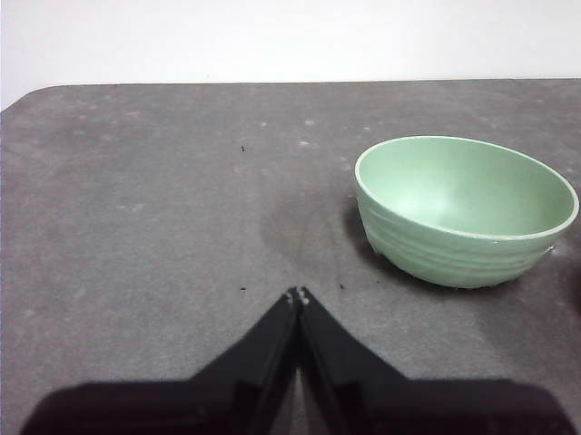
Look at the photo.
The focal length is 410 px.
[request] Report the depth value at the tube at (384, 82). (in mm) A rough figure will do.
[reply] I can't find the tube in this picture.
[request] Give a pixel on a green bowl, and its distance along the optical axis in mm.
[reply] (465, 211), 358 millimetres
[request] Camera-to-point at (408, 224) range (mm)? A rough figure will do.
[reply] Around 255 millimetres.
